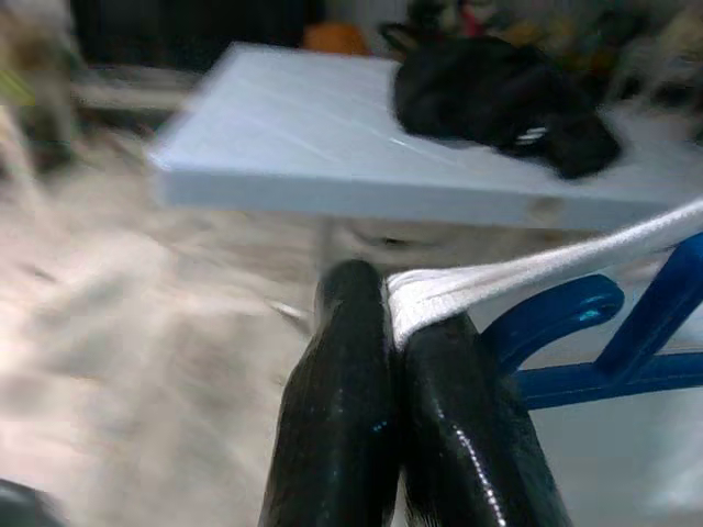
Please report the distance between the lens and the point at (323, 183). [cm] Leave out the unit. 43.9
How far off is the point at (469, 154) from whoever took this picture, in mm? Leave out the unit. 546
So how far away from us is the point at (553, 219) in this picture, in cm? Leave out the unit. 49.6
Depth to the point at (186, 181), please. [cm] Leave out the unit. 42.5
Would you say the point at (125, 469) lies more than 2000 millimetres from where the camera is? no
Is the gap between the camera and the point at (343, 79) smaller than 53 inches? yes
